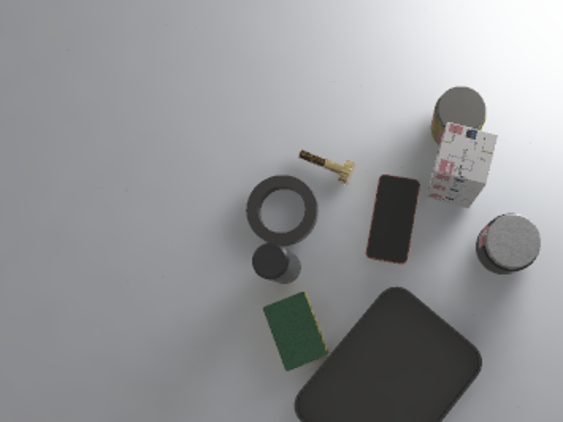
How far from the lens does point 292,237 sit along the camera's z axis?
3.418ft

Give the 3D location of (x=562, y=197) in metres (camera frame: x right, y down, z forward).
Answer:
(0.462, -0.023, 1.002)

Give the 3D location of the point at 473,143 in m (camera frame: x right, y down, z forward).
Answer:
(0.260, -0.092, 0.845)

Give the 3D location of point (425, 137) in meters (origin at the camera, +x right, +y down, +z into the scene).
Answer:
(0.242, -0.124, 1.057)

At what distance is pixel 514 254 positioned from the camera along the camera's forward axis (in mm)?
905

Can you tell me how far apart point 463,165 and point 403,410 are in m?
0.405

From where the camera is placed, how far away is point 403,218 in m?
1.033

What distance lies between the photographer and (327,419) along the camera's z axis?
39.63 inches

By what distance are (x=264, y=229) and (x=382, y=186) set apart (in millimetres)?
205

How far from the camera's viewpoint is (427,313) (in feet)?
3.302

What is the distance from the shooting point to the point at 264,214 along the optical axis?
1080 mm

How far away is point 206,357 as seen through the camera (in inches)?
41.63

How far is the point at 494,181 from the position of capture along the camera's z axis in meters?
1.025

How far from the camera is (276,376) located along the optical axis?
1034mm
